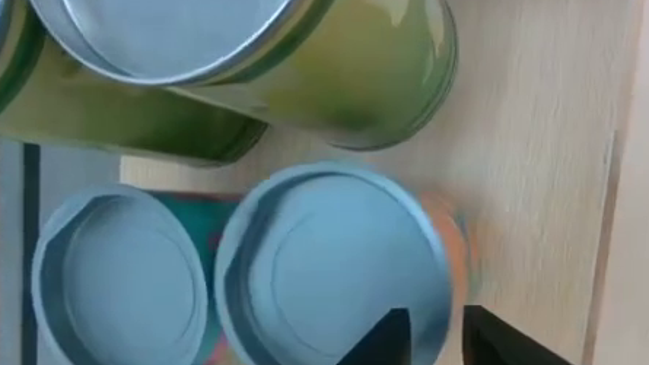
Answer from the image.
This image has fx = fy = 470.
How much do the fingers need to go left or right to get in line with the grey-lidded can located at <346, 248> in millimetres? Return JSON. Positive means right.

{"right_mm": -21}

What's the lateral misalignment of the green-labelled can located at <129, 323> relative to the jaws in millimetres? Return JSON. Positive means right.

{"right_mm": -88}

Could you estimate how far the green-labelled can located at <129, 323> is from the camera in millimetres? Return JSON.

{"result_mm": 140}

